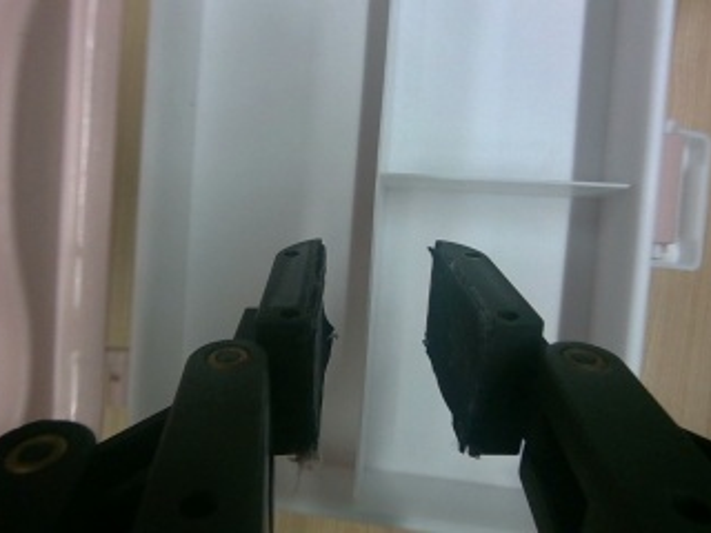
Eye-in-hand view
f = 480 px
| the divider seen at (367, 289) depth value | 6.9 in |
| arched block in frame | false |
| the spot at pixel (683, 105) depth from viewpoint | 10.1 in |
